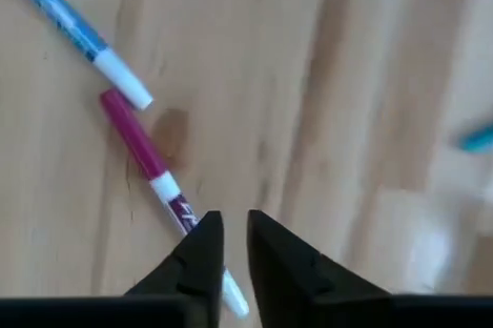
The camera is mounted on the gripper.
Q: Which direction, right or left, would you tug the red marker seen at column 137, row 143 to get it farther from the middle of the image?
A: Left.
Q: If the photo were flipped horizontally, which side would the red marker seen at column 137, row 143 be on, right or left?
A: Right.
